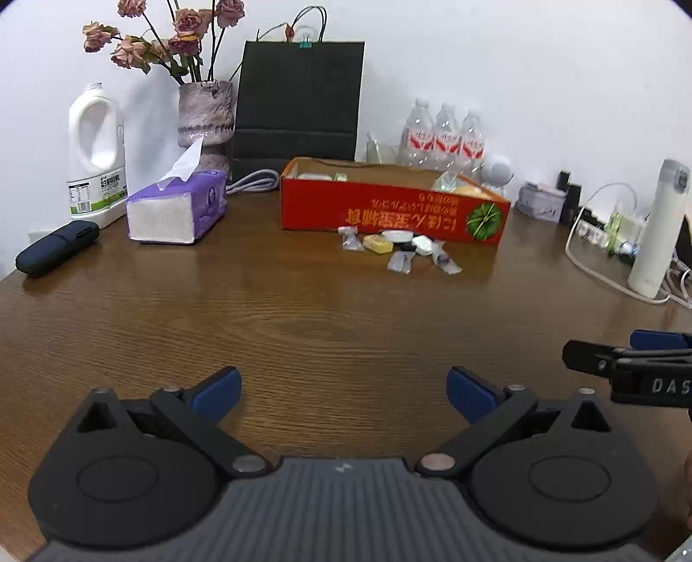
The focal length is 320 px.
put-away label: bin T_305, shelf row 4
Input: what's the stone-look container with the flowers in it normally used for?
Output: holding flowers
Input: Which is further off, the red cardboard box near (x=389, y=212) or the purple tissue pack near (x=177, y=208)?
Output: The red cardboard box.
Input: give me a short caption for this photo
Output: a robot's grippers face a wooden table with a red box, a pack of tissues, bottles and a vase of flowers.
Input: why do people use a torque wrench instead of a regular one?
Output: it lets you tighten a bolt to a set torque so it isn't too loose or too tight.
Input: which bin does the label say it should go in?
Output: bin T_305
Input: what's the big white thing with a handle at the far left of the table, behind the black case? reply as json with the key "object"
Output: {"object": "white plastic jug"}
